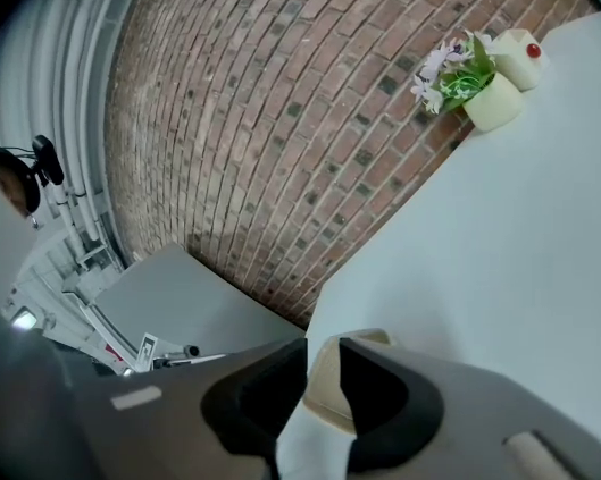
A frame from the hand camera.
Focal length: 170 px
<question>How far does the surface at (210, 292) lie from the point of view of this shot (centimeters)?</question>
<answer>About 73.3 centimeters</answer>
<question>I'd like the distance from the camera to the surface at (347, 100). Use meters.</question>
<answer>About 0.364 meters</answer>
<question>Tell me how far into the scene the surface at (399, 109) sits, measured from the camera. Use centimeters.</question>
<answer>About 32.9 centimeters</answer>
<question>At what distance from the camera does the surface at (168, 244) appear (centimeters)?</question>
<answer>About 78.7 centimeters</answer>
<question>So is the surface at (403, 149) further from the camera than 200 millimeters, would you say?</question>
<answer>Yes</answer>
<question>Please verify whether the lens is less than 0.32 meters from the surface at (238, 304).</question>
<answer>No</answer>
